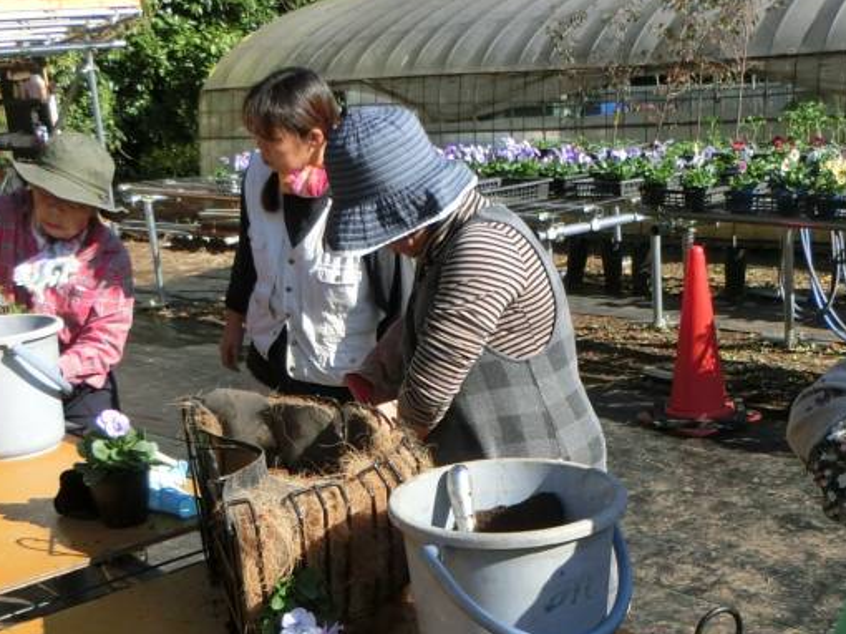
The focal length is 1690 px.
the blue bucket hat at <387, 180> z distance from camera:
2.31 m
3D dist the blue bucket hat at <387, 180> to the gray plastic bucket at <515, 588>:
0.69 m
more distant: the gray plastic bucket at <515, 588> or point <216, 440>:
point <216, 440>
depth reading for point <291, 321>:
3.08 m
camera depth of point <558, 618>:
1.98 m
